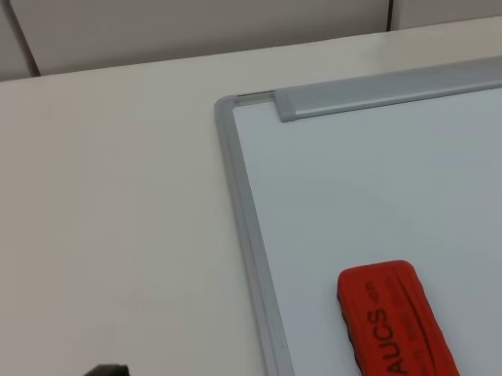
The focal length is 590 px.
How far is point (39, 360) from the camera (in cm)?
39.5
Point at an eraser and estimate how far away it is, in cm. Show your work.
Position in the image: (404, 358)
Edge pixels: (354, 352), (439, 327)
Span in the image = sqrt((439 - 354)^2 + (352 - 327)^2) = 89 px
Physical span ≈ 5.7 cm
Distance = focal length * physical span / span in the image = 590 * 5.7 / 89 = 37.8 cm
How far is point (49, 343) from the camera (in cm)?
40.3
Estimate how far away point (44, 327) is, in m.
0.411
